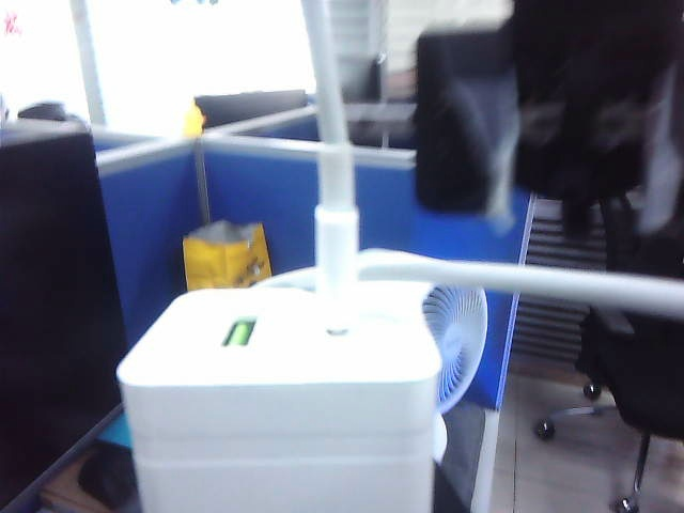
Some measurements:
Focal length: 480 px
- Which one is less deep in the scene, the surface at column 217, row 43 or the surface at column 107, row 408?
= surface at column 107, row 408
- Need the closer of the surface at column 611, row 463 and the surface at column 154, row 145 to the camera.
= surface at column 154, row 145
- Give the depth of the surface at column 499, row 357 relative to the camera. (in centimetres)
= 87.2
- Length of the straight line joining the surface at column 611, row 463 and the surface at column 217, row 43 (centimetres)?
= 241.7
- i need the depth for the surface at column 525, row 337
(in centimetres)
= 239.9
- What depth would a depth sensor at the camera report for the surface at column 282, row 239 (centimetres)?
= 94.1
